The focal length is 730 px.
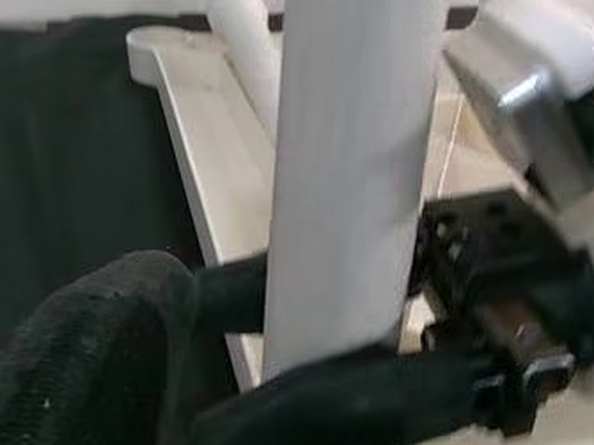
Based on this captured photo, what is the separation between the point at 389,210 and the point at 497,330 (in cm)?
4.2

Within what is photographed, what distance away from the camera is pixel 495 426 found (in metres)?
0.18

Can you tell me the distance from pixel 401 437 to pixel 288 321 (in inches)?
1.65

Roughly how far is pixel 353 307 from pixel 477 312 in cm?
3.4

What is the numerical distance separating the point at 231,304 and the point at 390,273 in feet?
0.20

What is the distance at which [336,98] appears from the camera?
0.543 ft

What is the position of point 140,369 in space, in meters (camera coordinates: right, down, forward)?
(-0.017, 0.016, 0.082)

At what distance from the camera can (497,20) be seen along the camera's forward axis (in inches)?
7.13

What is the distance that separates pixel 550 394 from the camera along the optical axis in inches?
6.92

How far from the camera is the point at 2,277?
40.0 centimetres

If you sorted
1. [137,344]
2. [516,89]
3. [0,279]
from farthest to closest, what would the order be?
[0,279]
[516,89]
[137,344]

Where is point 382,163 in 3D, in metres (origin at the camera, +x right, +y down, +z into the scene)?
(0.020, -0.014, 0.171)

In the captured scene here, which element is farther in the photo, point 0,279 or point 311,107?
point 0,279

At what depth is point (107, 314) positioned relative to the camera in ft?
0.26

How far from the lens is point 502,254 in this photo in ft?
0.65

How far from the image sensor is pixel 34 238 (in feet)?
1.41

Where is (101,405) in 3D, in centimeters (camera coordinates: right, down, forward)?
(-1.9, 1.8, 7.3)

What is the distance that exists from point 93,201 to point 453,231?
30.8cm

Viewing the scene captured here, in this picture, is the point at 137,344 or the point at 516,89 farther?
the point at 516,89

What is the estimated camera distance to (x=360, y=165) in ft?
0.56

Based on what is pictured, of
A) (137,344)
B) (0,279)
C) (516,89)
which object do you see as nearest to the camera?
(137,344)

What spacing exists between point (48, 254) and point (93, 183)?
7.6 cm

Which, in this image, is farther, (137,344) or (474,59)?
(474,59)
